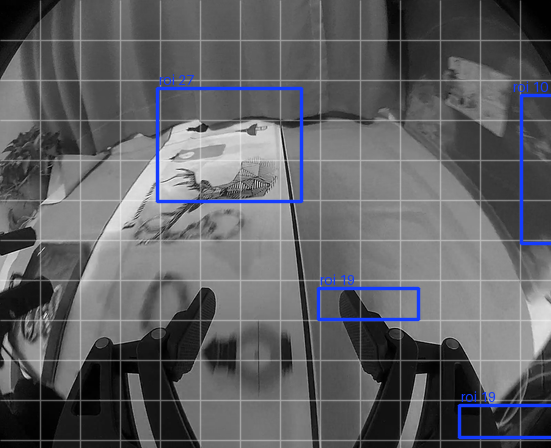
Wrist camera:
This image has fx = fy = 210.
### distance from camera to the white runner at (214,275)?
About 0.213 meters from the camera.

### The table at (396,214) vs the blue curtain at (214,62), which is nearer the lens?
That's the table.

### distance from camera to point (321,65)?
0.355 meters, roughly.

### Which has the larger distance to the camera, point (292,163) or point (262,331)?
Point (292,163), it's more distant.

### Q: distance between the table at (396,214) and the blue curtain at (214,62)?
Somewhere around 0.491 meters.

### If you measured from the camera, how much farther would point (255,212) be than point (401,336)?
About 0.206 meters.

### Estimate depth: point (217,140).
The depth is 0.449 meters.

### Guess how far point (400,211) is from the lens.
The camera is 0.258 meters from point (400,211).

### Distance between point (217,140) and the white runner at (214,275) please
0.358 meters

